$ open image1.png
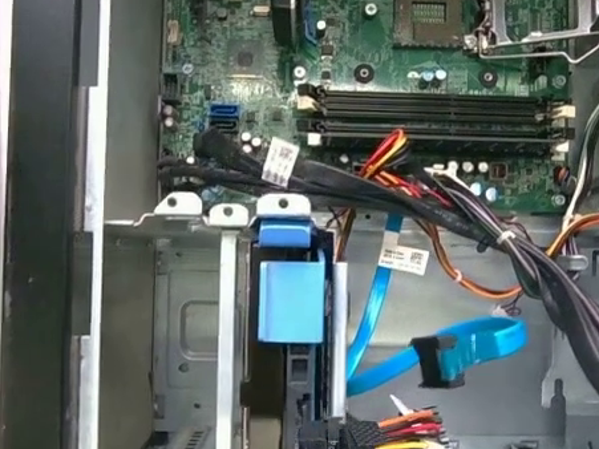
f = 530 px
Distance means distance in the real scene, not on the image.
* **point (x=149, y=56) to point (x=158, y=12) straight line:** 38 mm.
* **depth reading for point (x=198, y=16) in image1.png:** 318 mm.
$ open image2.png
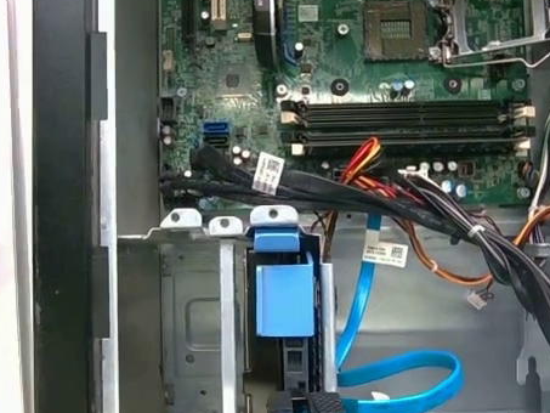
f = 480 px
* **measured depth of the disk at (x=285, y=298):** 175 mm.
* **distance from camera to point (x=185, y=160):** 321 mm.
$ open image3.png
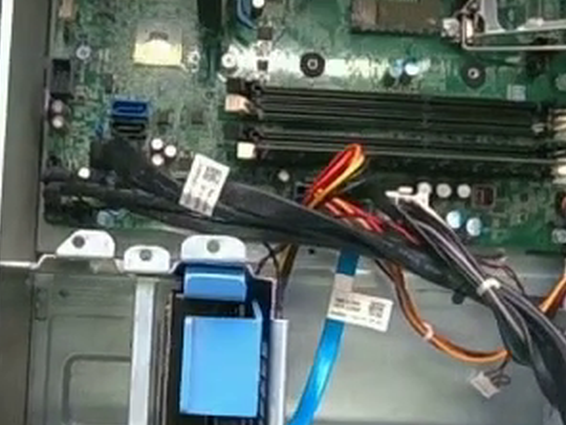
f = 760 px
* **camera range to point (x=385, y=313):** 304 mm.
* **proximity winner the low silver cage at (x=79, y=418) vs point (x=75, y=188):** Point (x=75, y=188).
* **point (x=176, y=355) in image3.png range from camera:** 203 mm.
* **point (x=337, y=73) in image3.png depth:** 357 mm.
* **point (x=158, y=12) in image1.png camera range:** 308 mm.
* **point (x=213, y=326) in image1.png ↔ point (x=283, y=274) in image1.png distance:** 164 mm.
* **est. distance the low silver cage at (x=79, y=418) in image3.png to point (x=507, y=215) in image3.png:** 219 mm.
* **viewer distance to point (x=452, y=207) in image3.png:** 354 mm.
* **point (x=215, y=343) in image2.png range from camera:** 325 mm.
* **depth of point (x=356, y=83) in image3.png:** 358 mm.
